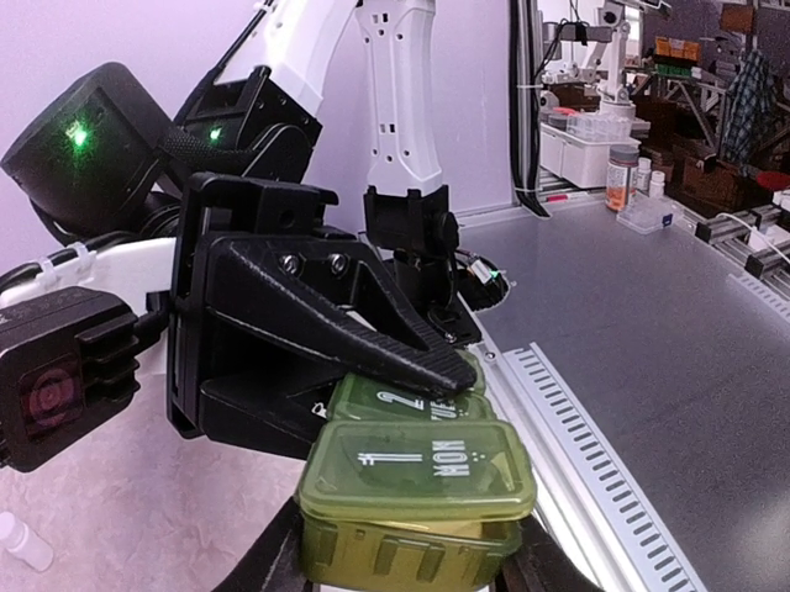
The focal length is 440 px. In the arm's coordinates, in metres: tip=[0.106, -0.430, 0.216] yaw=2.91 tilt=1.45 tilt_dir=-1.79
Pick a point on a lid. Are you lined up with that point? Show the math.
Lid: pixel (374, 471)
Going straight down, the gripper lands at: (401, 512)
Error right in the image ≈ -0.002 m
Error up in the image ≈ -0.007 m (measured in the arm's xy plane; from this camera angle, the point appears above the landing spot)
Image right, in the arm's axes = (cos(yaw), sin(yaw)) = (cos(2.91), sin(2.91)) = (-0.973, 0.230)
Image up, in the arm's axes = (-sin(yaw), cos(yaw)) = (-0.230, -0.973)
Move = error right × image right + error up × image up = -0.002 × (-0.973, 0.230) + (-0.007) × (-0.230, -0.973) = (0.004, 0.006) m
Goal = tip + move = (0.106, -0.430) + (0.004, 0.006) = (0.110, -0.424) m
Length of the move = √(0.004² + 0.006²) = 0.007 m
Lined up (within 0.02 m)? 0.007 < 0.02, so yes
